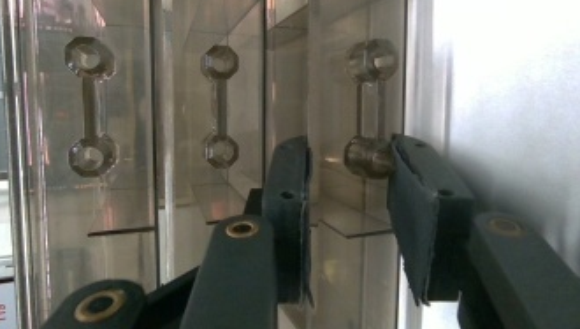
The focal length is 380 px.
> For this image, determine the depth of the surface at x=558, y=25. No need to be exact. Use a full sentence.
The surface at x=558, y=25 is at a depth of 0.07 metres.
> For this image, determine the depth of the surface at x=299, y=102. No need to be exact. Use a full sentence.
The surface at x=299, y=102 is at a depth of 0.11 metres.
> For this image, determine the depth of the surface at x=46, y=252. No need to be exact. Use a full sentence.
The surface at x=46, y=252 is at a depth of 0.11 metres.
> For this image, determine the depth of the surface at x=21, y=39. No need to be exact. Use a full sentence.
The surface at x=21, y=39 is at a depth of 0.10 metres.
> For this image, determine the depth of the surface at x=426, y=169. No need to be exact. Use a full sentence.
The surface at x=426, y=169 is at a depth of 0.08 metres.
